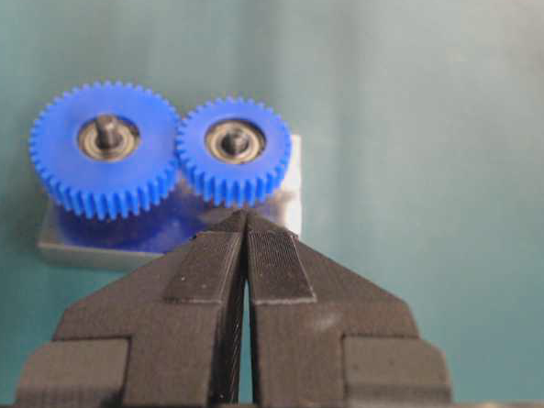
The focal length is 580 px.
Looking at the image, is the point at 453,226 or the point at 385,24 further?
the point at 385,24

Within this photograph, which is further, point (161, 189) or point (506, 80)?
point (506, 80)

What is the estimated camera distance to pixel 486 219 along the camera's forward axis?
0.386m

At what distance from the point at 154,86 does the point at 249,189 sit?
158mm

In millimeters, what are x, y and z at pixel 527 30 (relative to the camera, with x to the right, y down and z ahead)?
(219, -148, 502)

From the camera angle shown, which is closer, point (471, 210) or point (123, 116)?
point (123, 116)

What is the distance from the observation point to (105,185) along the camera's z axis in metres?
0.296

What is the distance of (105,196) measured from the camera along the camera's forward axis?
0.294 meters

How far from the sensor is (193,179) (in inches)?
12.01

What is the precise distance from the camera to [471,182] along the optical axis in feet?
1.317

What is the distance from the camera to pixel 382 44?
471mm

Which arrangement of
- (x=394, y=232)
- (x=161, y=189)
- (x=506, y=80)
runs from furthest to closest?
1. (x=506, y=80)
2. (x=394, y=232)
3. (x=161, y=189)

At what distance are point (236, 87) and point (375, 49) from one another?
4.83 inches

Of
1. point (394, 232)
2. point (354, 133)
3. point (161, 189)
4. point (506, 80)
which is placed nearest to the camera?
point (161, 189)

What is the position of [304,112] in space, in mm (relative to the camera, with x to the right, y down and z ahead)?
(23, -66, 419)

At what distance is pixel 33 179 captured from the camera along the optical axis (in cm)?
36.2

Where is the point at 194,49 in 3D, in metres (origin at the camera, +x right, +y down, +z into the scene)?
(-0.059, -0.117, 0.441)

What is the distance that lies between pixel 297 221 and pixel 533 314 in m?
0.152

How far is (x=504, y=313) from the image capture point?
0.349m

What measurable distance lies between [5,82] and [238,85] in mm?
163

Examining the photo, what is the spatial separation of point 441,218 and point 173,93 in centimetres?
20.4

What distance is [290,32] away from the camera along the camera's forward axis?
1.527 ft

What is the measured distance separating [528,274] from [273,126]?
187 millimetres
